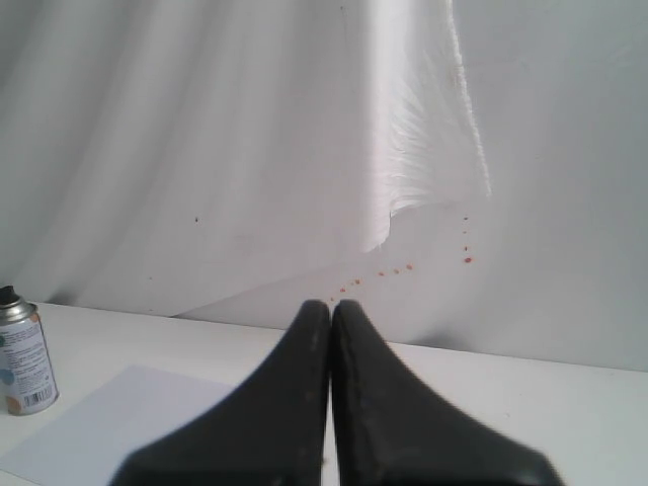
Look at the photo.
How far is pixel 148,345 from pixel 128,362?
Options: 4.7 cm | 6.7 cm
4.7 cm
How far is pixel 361,186 from pixel 559,196?
Options: 7.5 cm | 11.1 cm | 16.6 cm | 24.7 cm
24.7 cm
How far is pixel 350,368 from pixel 524,127?
Options: 38.3 cm | 24.4 cm | 60.0 cm
60.0 cm
Given 30 cm, is pixel 128,362 nearer the camera than that?
Options: No | Yes
No
Where along the depth axis is pixel 148,345, counting from the camera?
Options: 51.2 cm | 21.6 cm | 78.8 cm | 33.3 cm
78.8 cm
quick check: pixel 292,297 or pixel 559,196 closer to cam?
Options: pixel 292,297 | pixel 559,196
pixel 559,196
Check which of pixel 361,186 and pixel 350,368 is farther from the camera.
Options: pixel 361,186 | pixel 350,368
pixel 361,186
What is the depth value of pixel 524,127?
Options: 29.7 cm | 61.4 cm | 42.7 cm
61.4 cm
